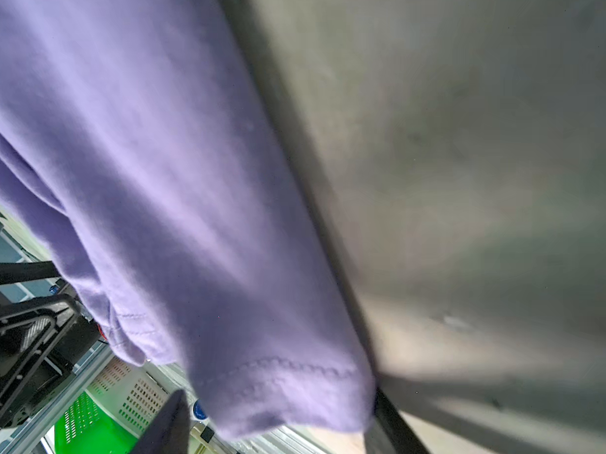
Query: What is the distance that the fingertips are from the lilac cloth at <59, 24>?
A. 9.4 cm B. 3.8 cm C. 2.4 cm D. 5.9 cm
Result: A
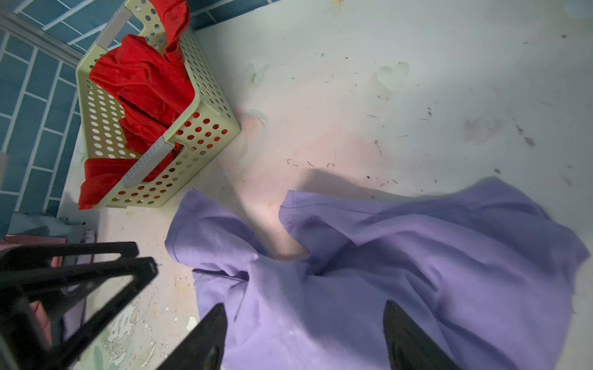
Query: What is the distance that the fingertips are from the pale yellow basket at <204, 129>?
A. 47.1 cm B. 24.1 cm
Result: B
